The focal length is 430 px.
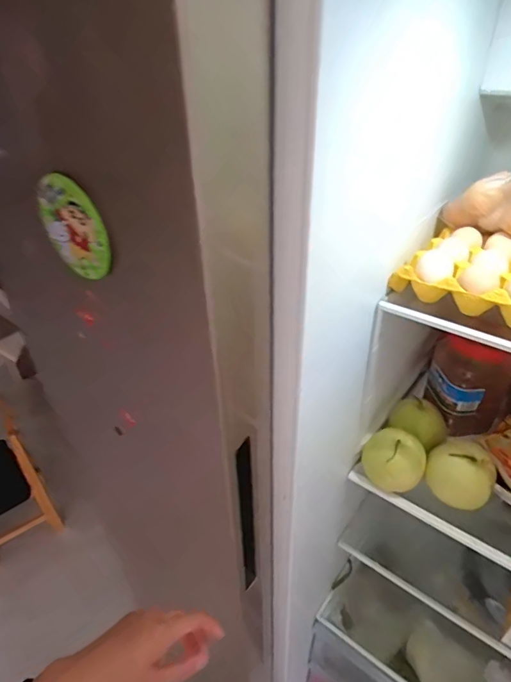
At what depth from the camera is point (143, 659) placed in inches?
16.57

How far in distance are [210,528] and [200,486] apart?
19.3cm

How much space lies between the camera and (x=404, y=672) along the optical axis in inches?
36.56

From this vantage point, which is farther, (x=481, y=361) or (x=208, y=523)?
(x=208, y=523)

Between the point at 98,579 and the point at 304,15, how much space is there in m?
2.173

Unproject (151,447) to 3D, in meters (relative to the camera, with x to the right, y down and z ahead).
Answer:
(-0.497, 0.510, 2.038)

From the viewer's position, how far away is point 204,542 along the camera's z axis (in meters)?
1.990

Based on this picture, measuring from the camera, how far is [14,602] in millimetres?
1722

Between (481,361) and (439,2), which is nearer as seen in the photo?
(439,2)

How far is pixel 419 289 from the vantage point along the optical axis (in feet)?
1.658

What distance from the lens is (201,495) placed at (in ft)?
6.691

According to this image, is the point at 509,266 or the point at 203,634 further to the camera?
the point at 509,266

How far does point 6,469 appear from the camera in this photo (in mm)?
1591

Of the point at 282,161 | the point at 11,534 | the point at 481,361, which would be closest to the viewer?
the point at 282,161

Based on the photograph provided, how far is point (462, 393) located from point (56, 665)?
0.644m

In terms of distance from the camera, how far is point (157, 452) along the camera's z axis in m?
2.038

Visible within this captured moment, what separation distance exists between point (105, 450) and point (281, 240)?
1.973m

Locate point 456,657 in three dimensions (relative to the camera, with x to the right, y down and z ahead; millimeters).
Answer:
(445, 698, 942)

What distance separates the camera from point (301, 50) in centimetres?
27.3

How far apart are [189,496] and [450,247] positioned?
6.011 feet

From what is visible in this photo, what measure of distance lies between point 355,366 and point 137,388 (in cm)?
141.8

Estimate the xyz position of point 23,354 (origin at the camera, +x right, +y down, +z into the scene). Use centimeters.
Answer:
(-99.0, 5.9, 181.8)

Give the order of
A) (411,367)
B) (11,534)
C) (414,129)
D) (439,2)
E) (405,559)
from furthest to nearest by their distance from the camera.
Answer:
(11,534), (405,559), (411,367), (414,129), (439,2)
